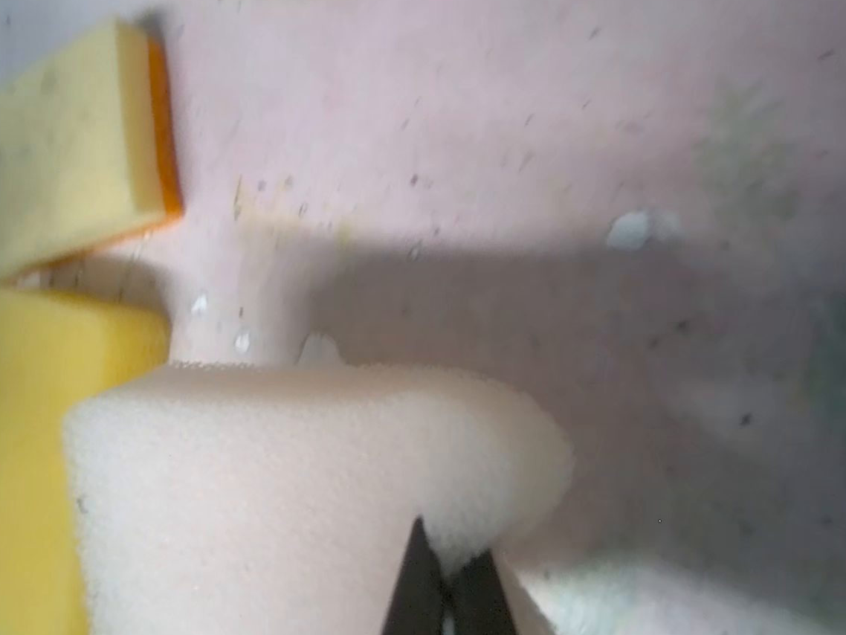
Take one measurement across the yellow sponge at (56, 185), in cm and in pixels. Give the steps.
Real size ≈ 7.2 cm
Endpoints: (18, 77), (80, 251)
Size in pixels = √((80 − 18)² + (251 − 77)²) = 185 px
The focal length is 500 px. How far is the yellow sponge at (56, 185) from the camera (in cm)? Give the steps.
Depth = focal length × real size ÷ size in pixels = 500 × 7.2 ÷ 185 = 19.5 cm
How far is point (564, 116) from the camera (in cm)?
13.6
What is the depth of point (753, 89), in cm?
12.0
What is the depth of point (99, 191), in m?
0.17
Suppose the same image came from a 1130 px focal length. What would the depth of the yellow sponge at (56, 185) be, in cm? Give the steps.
Depth = focal length × real size ÷ size in pixels = 1130 × 7.2 ÷ 185 = 44.0 cm
